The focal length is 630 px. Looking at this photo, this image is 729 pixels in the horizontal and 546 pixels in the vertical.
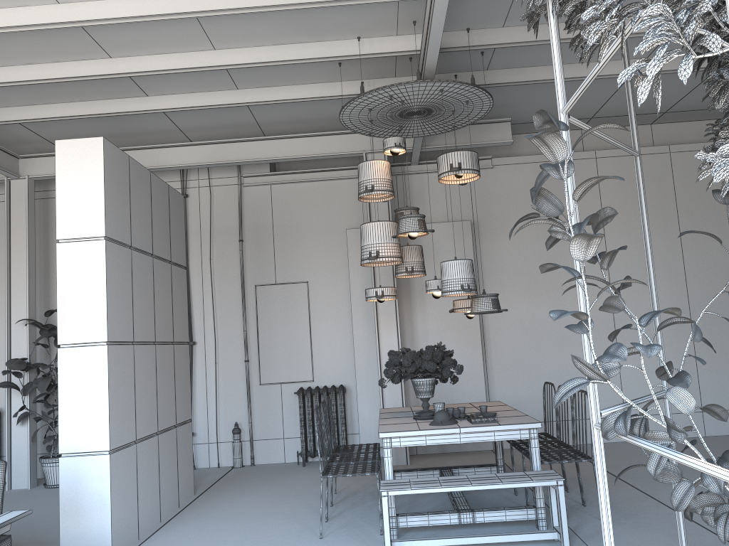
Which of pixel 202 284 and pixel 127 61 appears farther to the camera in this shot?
pixel 202 284

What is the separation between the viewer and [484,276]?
8419 millimetres

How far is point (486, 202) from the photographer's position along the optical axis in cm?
853

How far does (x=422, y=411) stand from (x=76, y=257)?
10.7ft

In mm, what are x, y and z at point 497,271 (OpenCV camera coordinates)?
(1781, -14, 8423)

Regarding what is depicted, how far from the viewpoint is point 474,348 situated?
8.16 m

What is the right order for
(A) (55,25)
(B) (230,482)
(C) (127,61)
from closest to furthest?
(A) (55,25)
(C) (127,61)
(B) (230,482)

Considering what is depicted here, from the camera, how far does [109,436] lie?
4.76 meters

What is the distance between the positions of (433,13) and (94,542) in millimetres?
4643

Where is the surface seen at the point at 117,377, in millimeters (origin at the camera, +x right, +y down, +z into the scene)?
(-1944, 828, 4976)

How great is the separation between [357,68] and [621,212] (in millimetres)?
4202

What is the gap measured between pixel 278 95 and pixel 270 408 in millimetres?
4005

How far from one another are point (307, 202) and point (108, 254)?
12.9 feet

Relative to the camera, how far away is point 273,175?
28.4 feet

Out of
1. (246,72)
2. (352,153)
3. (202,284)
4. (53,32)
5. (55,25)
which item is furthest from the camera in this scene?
(202,284)

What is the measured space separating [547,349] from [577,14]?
21.9ft

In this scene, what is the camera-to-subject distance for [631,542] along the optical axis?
169 inches

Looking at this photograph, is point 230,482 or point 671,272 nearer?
point 230,482

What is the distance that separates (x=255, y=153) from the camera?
8.05 m

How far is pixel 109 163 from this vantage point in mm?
5111

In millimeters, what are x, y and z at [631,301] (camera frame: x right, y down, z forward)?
(3517, 371, 8327)

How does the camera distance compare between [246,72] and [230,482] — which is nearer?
[246,72]

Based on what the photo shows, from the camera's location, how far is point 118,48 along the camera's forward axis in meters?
5.82
